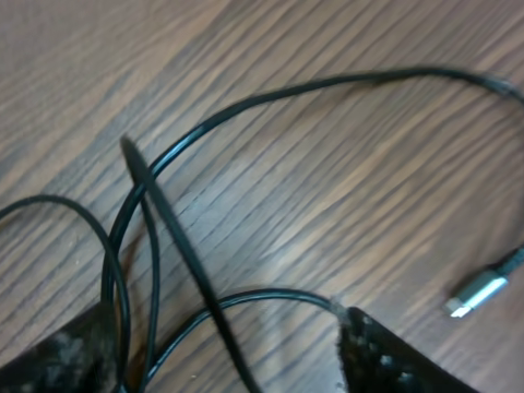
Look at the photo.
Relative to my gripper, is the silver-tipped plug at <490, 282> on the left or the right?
Right.
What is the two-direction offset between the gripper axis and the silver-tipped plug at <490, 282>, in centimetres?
Move the gripper 12.8 cm to the right and 4.2 cm down.
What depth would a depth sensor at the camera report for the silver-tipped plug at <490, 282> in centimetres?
17.3 cm from the camera.
